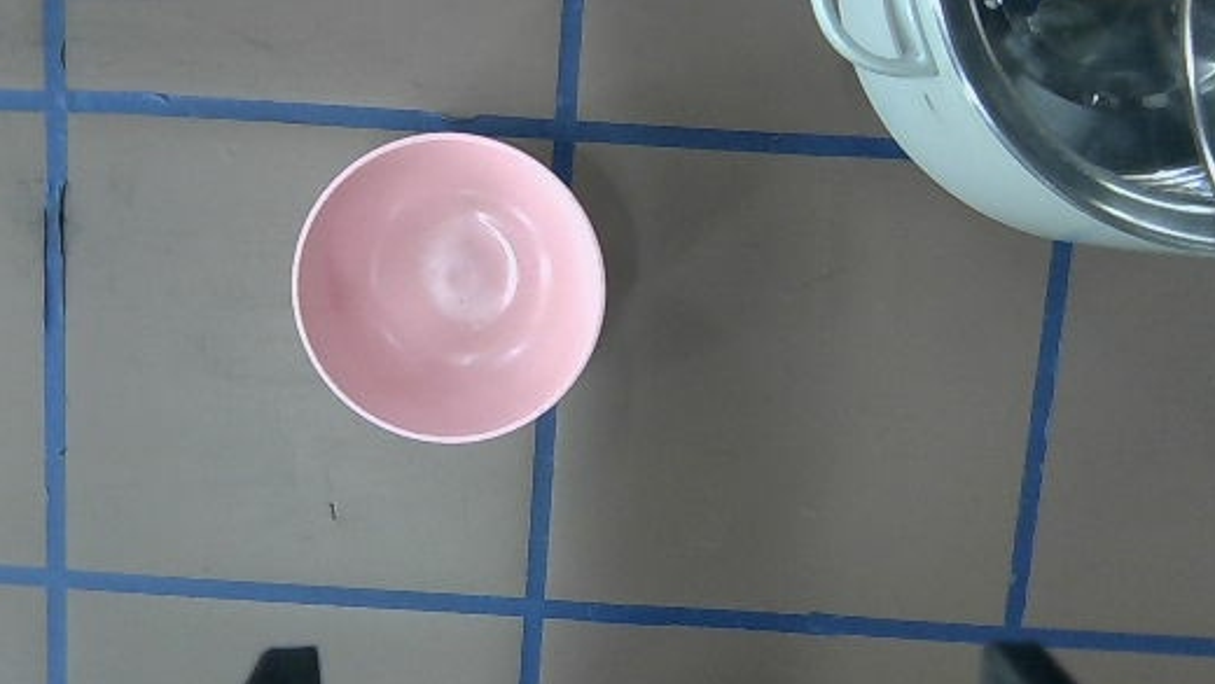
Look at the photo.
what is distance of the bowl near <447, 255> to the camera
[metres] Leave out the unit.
0.509
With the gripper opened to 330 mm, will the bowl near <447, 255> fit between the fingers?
Yes
